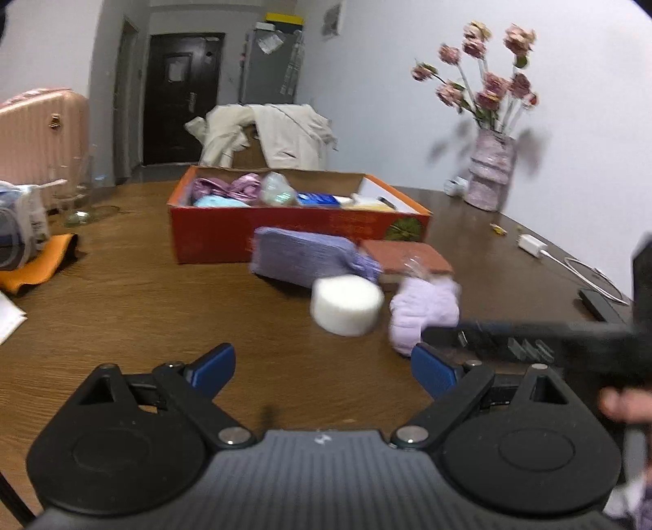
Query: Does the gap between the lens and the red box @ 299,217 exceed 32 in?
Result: no
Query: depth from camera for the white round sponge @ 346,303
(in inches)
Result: 10.0 in
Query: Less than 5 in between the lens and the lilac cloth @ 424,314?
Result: no
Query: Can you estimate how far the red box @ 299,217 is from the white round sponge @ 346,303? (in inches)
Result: 5.0 in
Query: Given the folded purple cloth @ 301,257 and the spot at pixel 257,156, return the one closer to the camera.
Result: the folded purple cloth @ 301,257
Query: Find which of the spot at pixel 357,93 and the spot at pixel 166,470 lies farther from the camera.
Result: the spot at pixel 357,93
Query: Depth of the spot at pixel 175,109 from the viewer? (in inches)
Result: 144.6 in
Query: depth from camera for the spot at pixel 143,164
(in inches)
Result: 152.9 in
